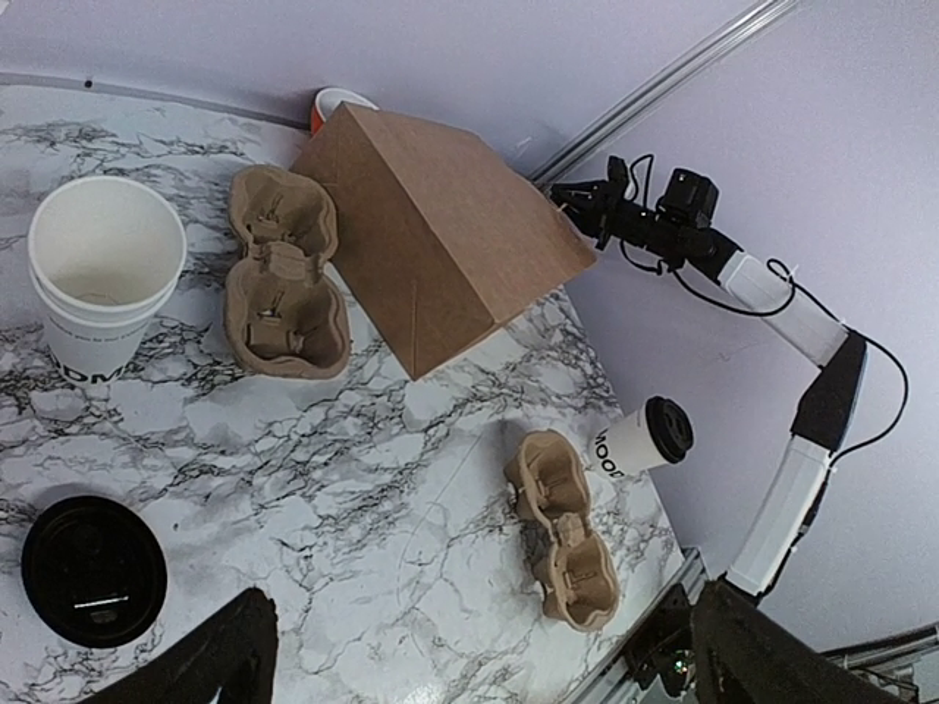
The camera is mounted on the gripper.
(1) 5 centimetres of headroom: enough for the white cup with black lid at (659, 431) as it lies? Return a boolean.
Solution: false
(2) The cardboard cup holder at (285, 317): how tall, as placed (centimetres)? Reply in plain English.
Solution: As it sits, the cardboard cup holder at (285, 317) is 4.8 centimetres tall.
